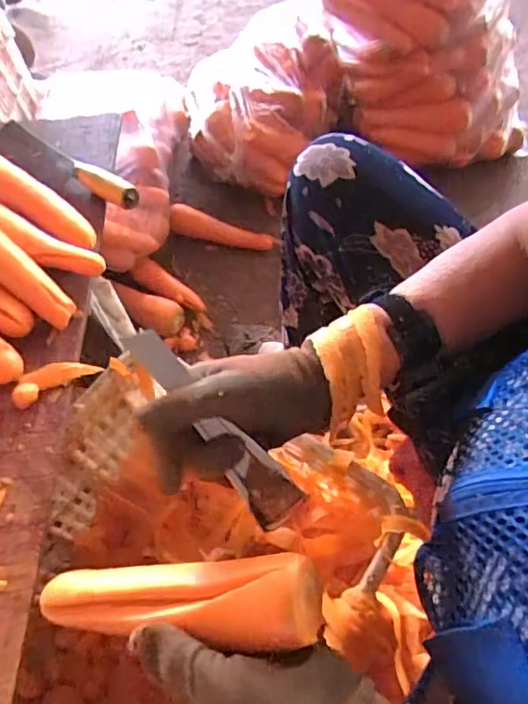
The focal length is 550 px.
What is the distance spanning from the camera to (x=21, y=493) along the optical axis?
496mm

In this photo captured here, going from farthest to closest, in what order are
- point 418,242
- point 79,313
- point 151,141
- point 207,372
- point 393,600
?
1. point 151,141
2. point 393,600
3. point 79,313
4. point 418,242
5. point 207,372

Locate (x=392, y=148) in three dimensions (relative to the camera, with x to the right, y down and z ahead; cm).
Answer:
(24.7, -38.9, 102.7)

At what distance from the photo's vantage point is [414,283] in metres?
0.419

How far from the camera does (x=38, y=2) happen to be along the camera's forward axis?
1541 mm

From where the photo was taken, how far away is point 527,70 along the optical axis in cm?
120.0

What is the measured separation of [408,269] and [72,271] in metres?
0.360

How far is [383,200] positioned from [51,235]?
0.364 m

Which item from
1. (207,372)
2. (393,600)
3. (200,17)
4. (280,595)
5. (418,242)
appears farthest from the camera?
(200,17)

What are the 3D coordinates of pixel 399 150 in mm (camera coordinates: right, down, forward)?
(260, -386, 1029)

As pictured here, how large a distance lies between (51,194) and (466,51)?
715 mm

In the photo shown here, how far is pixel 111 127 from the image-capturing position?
0.746m

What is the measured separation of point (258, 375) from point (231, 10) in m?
1.387

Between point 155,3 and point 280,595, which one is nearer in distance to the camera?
point 280,595

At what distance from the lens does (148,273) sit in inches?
38.94

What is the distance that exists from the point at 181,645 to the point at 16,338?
0.361 meters

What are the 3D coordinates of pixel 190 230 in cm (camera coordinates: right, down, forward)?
(-13.9, -23.3, 105.4)

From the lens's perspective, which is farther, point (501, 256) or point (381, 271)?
point (381, 271)

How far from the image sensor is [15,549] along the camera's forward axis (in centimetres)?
46.8

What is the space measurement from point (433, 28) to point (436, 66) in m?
0.065

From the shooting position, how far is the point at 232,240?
1057 millimetres

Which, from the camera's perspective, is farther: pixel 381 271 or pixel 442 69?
pixel 442 69

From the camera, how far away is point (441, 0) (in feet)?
2.726
